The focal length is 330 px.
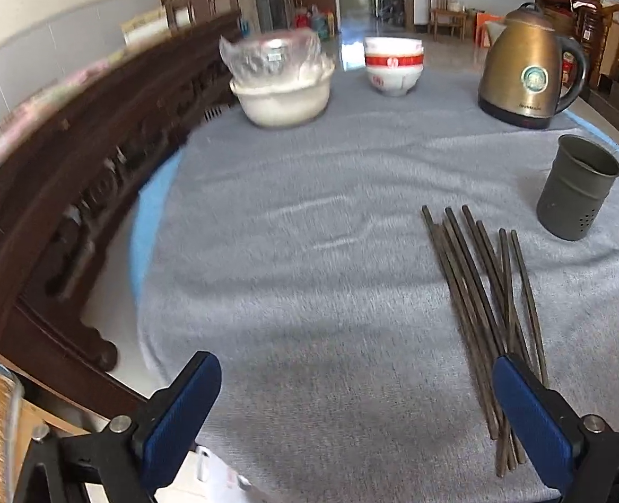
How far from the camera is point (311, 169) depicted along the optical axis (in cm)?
43.1

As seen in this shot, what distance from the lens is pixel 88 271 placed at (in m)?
0.369

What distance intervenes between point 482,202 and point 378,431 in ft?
0.932

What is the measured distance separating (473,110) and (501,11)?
181.36 inches

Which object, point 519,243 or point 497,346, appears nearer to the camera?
point 497,346

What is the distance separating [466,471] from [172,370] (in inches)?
9.69

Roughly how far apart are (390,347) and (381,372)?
23mm

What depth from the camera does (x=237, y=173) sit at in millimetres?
453

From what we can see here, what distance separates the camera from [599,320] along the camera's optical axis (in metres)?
0.217

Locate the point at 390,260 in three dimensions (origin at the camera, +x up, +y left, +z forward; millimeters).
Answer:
(-9, -78, 309)

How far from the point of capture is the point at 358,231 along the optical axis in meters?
0.342

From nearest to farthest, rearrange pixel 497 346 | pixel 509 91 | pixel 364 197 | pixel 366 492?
pixel 366 492 < pixel 497 346 < pixel 364 197 < pixel 509 91

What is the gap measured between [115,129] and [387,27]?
4.739 metres

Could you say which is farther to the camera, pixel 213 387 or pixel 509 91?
pixel 509 91

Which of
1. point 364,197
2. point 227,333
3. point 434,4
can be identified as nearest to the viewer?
point 227,333

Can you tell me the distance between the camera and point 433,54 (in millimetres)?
2773

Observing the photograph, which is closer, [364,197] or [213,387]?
[213,387]

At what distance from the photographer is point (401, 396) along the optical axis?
0.217 m

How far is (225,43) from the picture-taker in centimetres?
45.1

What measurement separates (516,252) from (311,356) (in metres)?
0.230

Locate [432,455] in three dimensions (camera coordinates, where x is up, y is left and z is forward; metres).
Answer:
(-0.140, -0.080, 0.179)

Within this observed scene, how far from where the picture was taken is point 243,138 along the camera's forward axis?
52.5cm

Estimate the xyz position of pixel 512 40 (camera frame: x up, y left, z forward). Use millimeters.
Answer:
(364, -322, 381)
